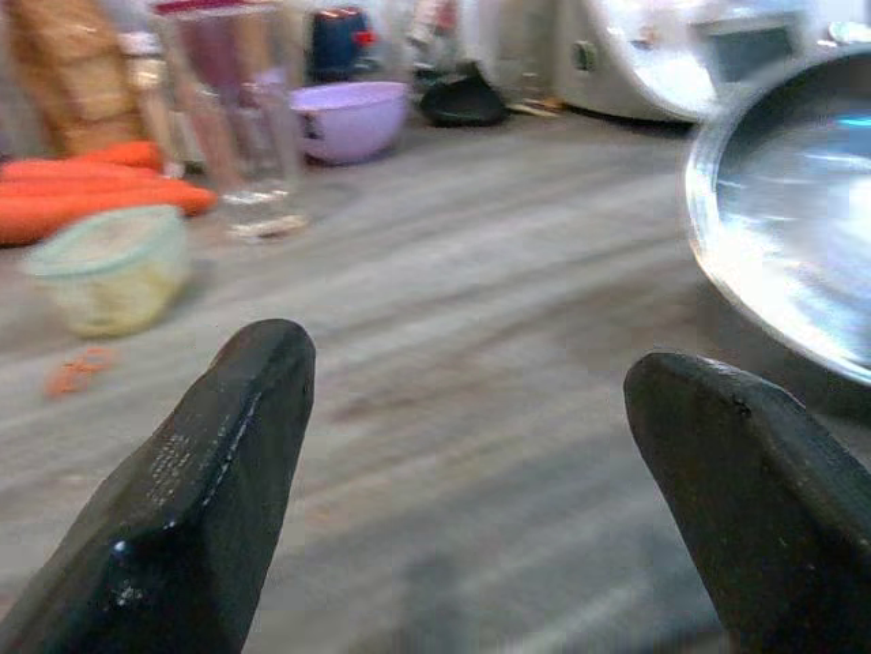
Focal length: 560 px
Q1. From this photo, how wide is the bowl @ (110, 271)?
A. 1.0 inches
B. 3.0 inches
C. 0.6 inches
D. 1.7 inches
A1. B.

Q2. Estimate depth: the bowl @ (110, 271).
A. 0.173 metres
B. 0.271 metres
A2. B.

